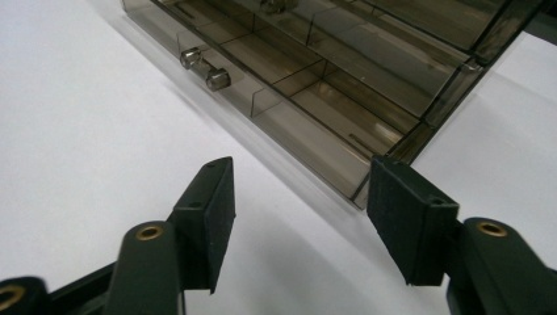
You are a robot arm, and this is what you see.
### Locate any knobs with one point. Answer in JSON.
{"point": [205, 68]}

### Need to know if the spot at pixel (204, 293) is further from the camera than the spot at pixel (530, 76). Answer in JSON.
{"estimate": false}

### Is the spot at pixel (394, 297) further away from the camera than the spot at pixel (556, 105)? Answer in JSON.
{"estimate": false}

